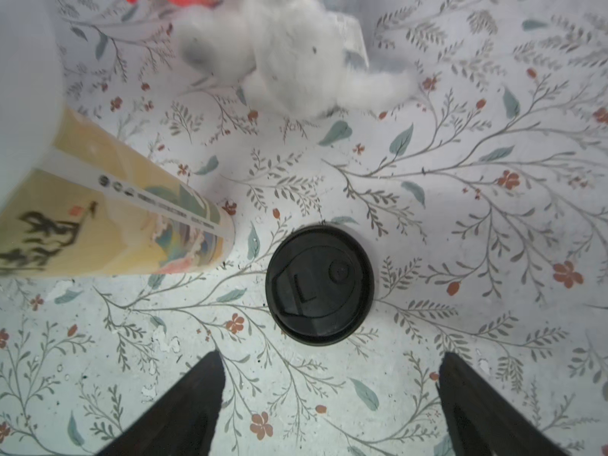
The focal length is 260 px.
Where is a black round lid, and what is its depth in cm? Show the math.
Location: (320, 285)
Edges: (265, 285), (374, 285)
Size in the image = 374 − 265 = 109 px
Actual size ≈ 8.5 cm
Distance from the camera = focal length × actual size ÷ size in the image = 260 × 8.5 ÷ 109 = 20.3 cm
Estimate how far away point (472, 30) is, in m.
0.243
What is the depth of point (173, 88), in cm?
29.0
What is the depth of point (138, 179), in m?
0.132
